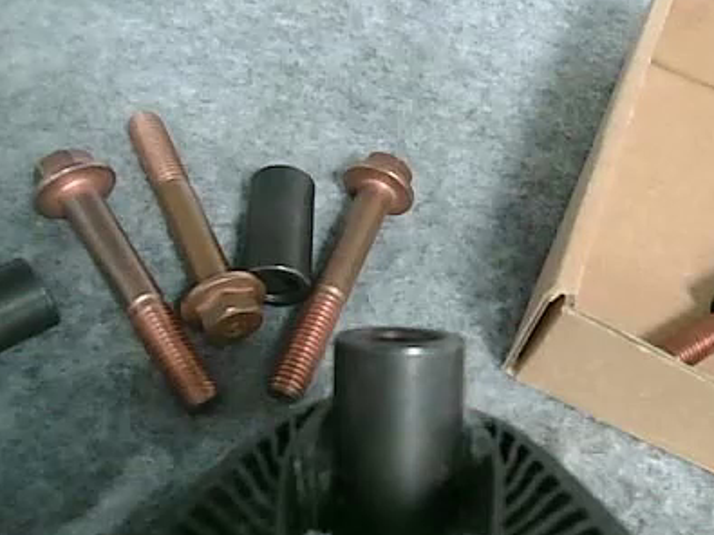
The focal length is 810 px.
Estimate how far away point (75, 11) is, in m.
0.242
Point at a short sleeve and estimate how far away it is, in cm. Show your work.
Pixel: (275, 228)
Edge pixels: (272, 304), (278, 165)
Apparent size = √((278 − 272)² + (304 − 165)²) = 139 px
Real size ≈ 3.7 cm
Distance = focal length × real size / apparent size = 810 × 3.7 / 139 = 21.6 cm
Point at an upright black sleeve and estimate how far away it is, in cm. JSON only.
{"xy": [398, 364], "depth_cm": 11.3}
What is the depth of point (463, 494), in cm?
11.8
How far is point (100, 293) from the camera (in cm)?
19.5
